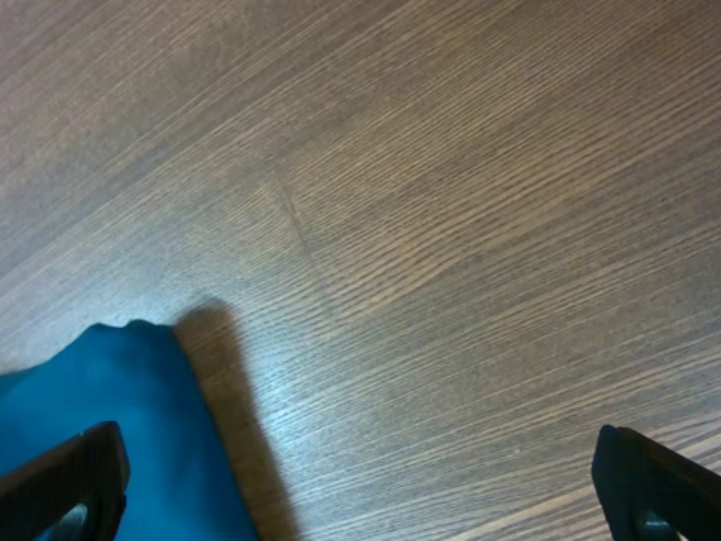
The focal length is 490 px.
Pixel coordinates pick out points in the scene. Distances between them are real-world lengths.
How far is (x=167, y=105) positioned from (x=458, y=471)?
0.28 metres

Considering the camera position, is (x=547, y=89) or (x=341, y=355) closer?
(x=547, y=89)

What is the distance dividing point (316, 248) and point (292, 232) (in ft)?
0.06

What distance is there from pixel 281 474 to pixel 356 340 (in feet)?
0.29

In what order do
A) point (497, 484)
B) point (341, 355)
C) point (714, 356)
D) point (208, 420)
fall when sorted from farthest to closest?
point (208, 420), point (341, 355), point (497, 484), point (714, 356)

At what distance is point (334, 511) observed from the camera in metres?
0.27

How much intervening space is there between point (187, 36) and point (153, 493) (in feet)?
0.90

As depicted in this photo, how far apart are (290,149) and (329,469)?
0.595 ft

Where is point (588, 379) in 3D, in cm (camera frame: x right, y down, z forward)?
(10.7, 5.1, 22.7)

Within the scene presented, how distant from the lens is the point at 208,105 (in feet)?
0.99

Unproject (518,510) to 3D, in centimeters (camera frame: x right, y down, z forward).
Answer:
(7.7, 11.7, 23.4)

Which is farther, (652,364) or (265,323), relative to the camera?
(265,323)

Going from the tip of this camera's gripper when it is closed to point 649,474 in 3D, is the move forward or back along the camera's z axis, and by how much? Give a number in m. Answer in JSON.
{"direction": "back", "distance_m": 0.018}

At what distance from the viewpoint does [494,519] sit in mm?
238

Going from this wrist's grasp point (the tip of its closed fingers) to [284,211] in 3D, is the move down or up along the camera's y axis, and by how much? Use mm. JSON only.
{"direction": "up", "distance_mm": 69}

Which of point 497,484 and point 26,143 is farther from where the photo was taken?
point 26,143

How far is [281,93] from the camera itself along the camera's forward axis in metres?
0.29

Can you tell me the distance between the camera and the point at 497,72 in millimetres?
246

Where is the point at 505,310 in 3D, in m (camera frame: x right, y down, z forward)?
(0.072, 0.020, 0.240)

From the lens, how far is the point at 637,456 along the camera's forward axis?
3.16 inches

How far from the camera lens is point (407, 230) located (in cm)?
25.8

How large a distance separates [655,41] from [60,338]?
39.2 cm

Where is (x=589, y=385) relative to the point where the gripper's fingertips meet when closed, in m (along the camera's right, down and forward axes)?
(0.106, 0.020, 0.131)

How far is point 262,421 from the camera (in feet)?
0.92

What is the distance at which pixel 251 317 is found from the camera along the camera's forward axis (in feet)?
0.94

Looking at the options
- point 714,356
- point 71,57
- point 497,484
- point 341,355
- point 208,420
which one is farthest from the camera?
point 71,57

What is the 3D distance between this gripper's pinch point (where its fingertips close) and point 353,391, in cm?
17.2
